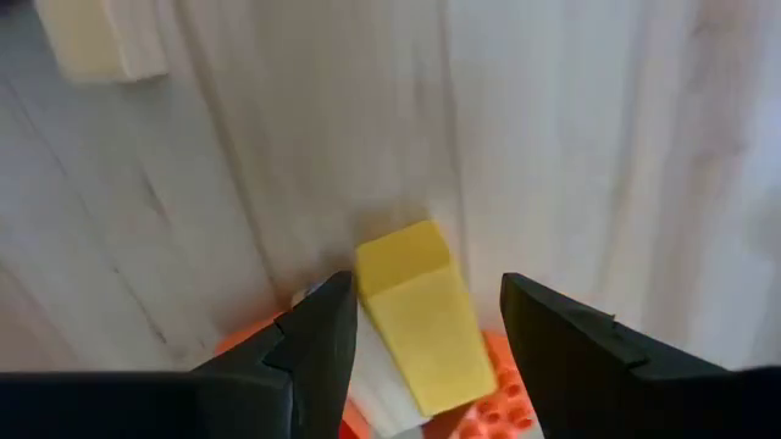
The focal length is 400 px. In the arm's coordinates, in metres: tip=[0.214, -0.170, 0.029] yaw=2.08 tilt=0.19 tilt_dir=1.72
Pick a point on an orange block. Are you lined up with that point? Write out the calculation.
Orange block: at (500, 409)
Where the gripper would land: (421, 259)
Error right in the picture ≈ 0.038 m
Error up in the picture ≈ -0.080 m
Picture right, in the arm's axes = (cos(yaw), sin(yaw)) = (cos(2.08), sin(2.08)) = (-0.487, 0.873)
Picture up, in the arm's axes = (-sin(yaw), cos(yaw)) = (-0.873, -0.487)
Move = error right × picture right + error up × picture up = 0.038 × (-0.487, 0.873) + (-0.080) × (-0.873, -0.487) = (0.051, 0.072) m
Goal = tip + move = (0.214, -0.170) + (0.051, 0.072) = (0.265, -0.098) m
Distance to move = √(0.051² + 0.072²) = 0.088 m
Lined up (within 0.02 m)? 0.088 ≥ 0.02, so no
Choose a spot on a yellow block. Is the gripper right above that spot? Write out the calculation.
Yellow block: at (415, 310)
Where the gripper would land: (421, 259)
Error right in the picture ≈ -0.003 m
Error up in the picture ≈ -0.016 m
Picture right, in the arm's axes = (cos(yaw), sin(yaw)) = (cos(2.08), sin(2.08)) = (-0.487, 0.873)
Picture up, in the arm's axes = (-sin(yaw), cos(yaw)) = (-0.873, -0.487)
Move = error right × picture right + error up × picture up = -0.003 × (-0.487, 0.873) + (-0.016) × (-0.873, -0.487) = (0.015, 0.005) m
Goal = tip + move = (0.214, -0.170) + (0.015, 0.005) = (0.229, -0.165) m
Distance to move = √(0.015² + 0.005²) = 0.016 m
Lined up (within 0.02 m)? 0.016 < 0.02, so yes
